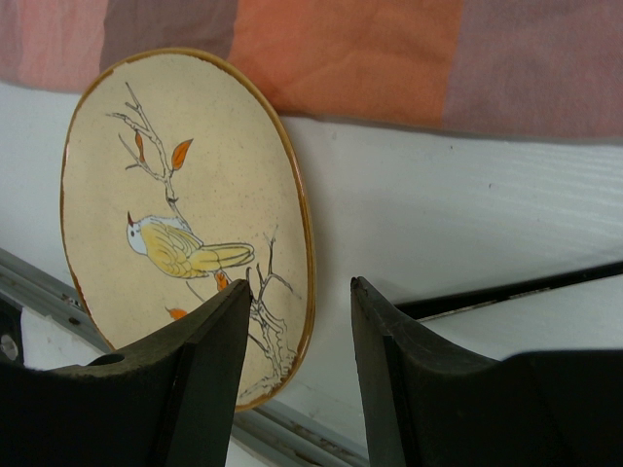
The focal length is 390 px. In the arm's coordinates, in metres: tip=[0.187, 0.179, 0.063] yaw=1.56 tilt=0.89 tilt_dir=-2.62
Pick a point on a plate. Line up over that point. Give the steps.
Plate: pixel (185, 201)
Going straight down, the gripper lands at: (348, 265)
Offset right in the picture: about -0.095 m
Offset up in the picture: about 0.030 m
Picture right, in the arm's axes = (cos(yaw), sin(yaw)) = (cos(1.56), sin(1.56)) = (0.011, 1.000)
Picture up, in the arm's axes = (-sin(yaw), cos(yaw)) = (-1.000, 0.011)
Move = offset right * picture right + offset up * picture up = -0.095 * (0.011, 1.000) + 0.030 * (-1.000, 0.011) = (-0.031, -0.095) m
Goal = tip + move = (0.187, 0.179) + (-0.031, -0.095) = (0.156, 0.084) m
Distance to move = sqrt((-0.031)^2 + (-0.095)^2) = 0.100 m
Already lined up (within 0.02 m)? 0.100 >= 0.02, so no
